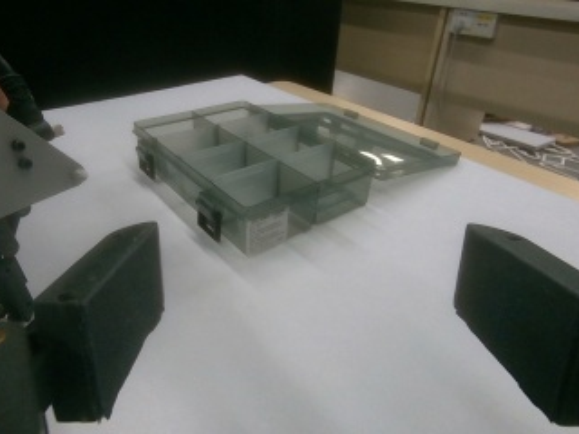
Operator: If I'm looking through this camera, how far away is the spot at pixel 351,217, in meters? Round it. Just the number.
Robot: 0.32
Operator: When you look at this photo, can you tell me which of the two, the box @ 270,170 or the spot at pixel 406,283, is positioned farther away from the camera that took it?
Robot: box @ 270,170
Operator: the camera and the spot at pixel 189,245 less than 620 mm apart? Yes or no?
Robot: Yes.
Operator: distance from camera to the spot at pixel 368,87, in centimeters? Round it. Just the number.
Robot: 198
